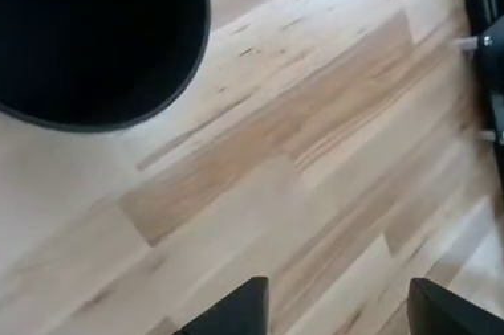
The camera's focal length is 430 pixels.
What's the left-right and up-down distance between where the gripper is pointing and the mid-sized black plastic cup?
left by 5.2 inches; up by 2.5 inches

Along the direction of approach, how far does the mid-sized black plastic cup lie ahead of the tips?
~5.6 inches

